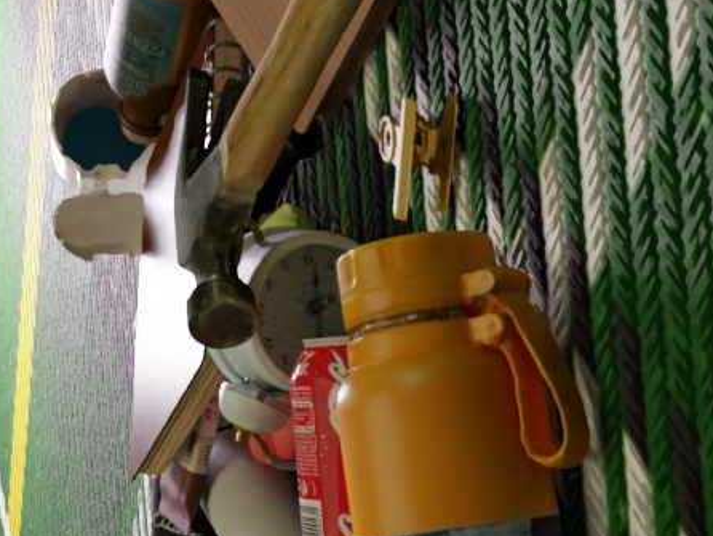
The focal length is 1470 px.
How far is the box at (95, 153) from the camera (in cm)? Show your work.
Edge pixels: (97, 69), (102, 255)
Physical size ~ 12.8 cm
Size in the image = sqrt((102 - 97)**2 + (255 - 69)**2) = 186 px
Depth = focal length * physical size / size in the image = 1470 * 12.8 / 186 = 101.2 cm
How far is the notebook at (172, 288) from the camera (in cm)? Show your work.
Edge pixels: (210, 26), (169, 464)
Physical size ~ 24.8 cm
Size in the image = sqrt((210 - 169)**2 + (464 - 26)**2) = 440 px
Depth = focal length * physical size / size in the image = 1470 * 24.8 / 440 = 82.9 cm
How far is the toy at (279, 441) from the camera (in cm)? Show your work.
Edge pixels: (287, 204), (274, 466)
Physical size ~ 13.6 cm
Size in the image = sqrt((287 - 274)**2 + (466 - 204)**2) = 262 px
Depth = focal length * physical size / size in the image = 1470 * 13.6 / 262 = 76.3 cm
